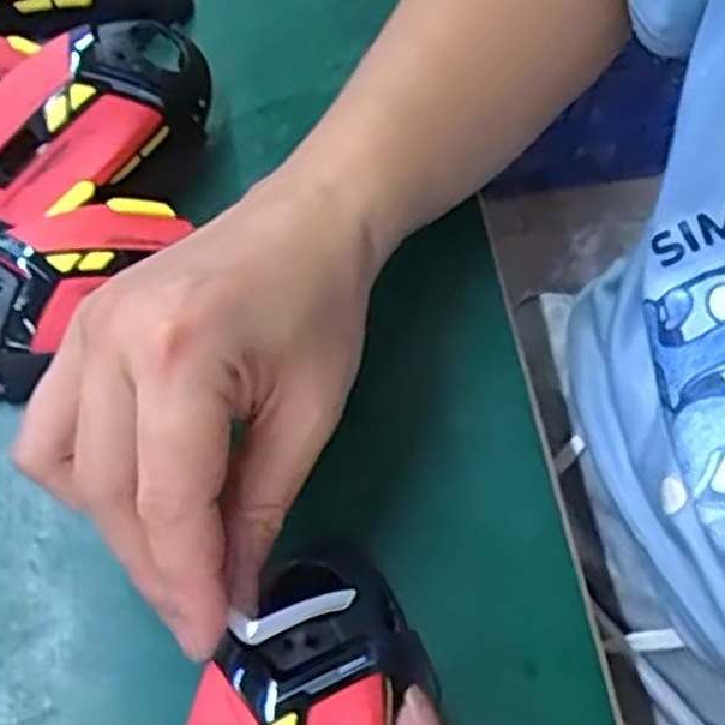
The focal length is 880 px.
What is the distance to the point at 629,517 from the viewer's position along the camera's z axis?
1.288 ft

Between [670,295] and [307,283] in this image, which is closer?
[307,283]

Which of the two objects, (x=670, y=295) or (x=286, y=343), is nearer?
(x=286, y=343)

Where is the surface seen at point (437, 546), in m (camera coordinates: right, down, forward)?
(0.028, 0.068, 0.320)

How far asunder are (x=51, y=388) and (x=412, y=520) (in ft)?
0.452

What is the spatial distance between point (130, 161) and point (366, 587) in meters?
0.200

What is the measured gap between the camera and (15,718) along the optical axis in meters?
0.287

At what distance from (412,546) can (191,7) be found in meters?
0.300

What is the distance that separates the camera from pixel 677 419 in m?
0.339

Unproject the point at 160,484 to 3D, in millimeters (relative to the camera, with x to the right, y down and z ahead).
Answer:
(-53, 32, 229)

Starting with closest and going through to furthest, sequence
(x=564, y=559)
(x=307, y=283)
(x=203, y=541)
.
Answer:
(x=203, y=541) < (x=307, y=283) < (x=564, y=559)

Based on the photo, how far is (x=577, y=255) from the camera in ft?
3.929

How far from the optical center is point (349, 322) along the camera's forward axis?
0.912 ft

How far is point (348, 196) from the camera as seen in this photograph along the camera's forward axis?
0.286m

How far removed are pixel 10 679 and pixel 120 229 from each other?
0.561ft

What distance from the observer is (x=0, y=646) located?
297 mm

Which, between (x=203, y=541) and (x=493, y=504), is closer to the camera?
(x=203, y=541)

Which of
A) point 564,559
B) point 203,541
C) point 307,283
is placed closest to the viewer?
point 203,541

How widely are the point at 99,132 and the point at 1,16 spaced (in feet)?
0.398

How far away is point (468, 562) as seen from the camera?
0.319m

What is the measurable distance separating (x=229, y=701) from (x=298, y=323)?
0.376 feet

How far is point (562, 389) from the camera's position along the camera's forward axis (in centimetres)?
47.3

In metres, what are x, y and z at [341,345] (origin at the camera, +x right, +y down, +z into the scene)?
(-0.007, -0.005, 0.272)
